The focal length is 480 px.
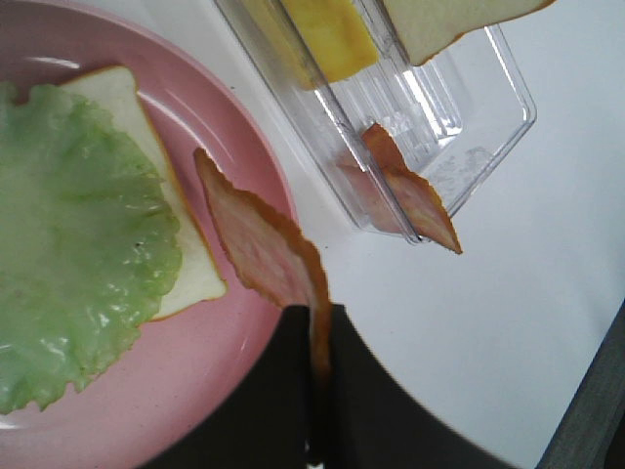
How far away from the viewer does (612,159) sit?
460 millimetres

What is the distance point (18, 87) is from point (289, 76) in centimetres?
11.9

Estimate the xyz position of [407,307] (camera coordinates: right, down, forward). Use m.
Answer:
(0.063, 0.061, 0.314)

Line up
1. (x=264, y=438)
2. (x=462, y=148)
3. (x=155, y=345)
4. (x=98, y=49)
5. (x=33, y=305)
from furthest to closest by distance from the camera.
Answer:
(x=462, y=148), (x=155, y=345), (x=98, y=49), (x=33, y=305), (x=264, y=438)

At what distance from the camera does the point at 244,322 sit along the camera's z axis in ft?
0.788

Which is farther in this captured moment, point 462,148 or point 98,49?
point 462,148

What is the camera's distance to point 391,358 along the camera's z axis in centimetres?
30.4

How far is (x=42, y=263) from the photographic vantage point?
175 millimetres

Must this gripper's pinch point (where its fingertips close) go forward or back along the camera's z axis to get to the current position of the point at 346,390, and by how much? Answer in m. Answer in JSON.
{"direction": "back", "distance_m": 0.041}

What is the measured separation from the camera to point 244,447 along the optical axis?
2.50 inches

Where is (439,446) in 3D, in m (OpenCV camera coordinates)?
(0.017, 0.030, 0.063)

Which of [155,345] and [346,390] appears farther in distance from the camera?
[155,345]

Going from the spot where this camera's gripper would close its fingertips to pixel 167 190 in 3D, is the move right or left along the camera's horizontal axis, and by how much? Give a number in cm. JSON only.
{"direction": "left", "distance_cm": 6.0}

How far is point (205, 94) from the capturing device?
218 millimetres

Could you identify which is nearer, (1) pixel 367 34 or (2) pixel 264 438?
(2) pixel 264 438

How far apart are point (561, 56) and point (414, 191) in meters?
0.291

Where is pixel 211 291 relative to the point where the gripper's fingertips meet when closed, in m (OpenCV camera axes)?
(-0.044, 0.004, 0.096)

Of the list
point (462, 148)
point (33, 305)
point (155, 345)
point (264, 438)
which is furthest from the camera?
point (462, 148)

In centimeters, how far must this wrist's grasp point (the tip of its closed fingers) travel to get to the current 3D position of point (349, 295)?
17.0

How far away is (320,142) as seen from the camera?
0.873 feet

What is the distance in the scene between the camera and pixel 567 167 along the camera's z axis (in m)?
0.419

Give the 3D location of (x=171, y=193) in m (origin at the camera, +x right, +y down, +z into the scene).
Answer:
(-0.059, -0.008, 0.204)

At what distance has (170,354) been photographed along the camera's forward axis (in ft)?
0.738

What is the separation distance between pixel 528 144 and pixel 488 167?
0.430ft

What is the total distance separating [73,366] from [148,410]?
4.9cm

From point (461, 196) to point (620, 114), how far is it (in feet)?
1.001

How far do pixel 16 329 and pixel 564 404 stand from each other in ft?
1.336
